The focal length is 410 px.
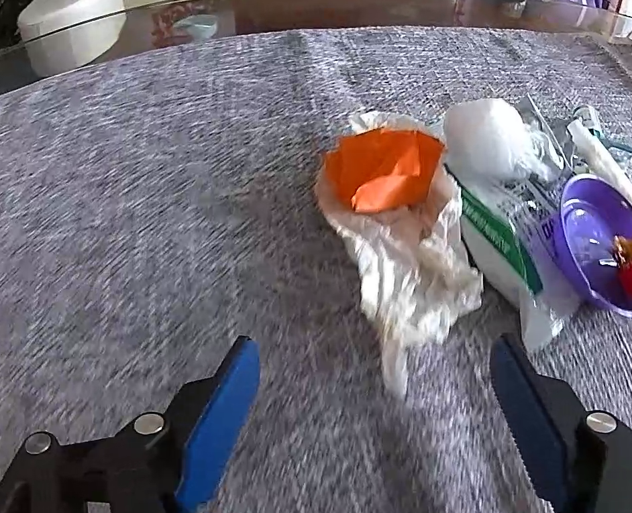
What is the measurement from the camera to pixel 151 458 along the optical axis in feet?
0.231

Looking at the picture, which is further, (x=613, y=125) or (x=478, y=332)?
(x=613, y=125)

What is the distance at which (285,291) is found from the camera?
0.179m

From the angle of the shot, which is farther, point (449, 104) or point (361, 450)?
point (449, 104)

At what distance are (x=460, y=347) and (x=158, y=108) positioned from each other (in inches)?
9.09

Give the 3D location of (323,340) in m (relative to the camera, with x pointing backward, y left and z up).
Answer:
(-0.166, -0.003, -0.034)

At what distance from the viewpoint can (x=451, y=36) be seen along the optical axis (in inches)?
11.85

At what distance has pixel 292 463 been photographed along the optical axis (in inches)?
5.48

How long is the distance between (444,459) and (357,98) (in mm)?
215

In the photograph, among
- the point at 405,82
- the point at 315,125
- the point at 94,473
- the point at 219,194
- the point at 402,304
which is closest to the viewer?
the point at 94,473

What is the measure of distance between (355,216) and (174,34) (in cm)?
27.5

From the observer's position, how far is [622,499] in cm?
4.6

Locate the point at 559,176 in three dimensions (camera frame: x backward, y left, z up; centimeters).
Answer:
(-17.6, -11.9, 3.9)

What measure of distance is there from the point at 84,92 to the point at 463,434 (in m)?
0.328

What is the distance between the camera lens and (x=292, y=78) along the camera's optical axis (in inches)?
10.31

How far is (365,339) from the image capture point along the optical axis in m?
0.166

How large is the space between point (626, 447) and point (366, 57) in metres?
0.291

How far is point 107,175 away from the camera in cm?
21.8

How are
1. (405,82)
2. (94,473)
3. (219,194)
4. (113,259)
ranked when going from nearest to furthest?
1. (94,473)
2. (113,259)
3. (219,194)
4. (405,82)

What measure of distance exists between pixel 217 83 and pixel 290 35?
0.267 ft

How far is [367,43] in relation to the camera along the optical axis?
291 millimetres

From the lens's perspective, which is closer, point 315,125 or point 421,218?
point 421,218

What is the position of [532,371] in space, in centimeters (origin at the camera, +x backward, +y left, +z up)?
(-8.9, -5.2, -2.9)
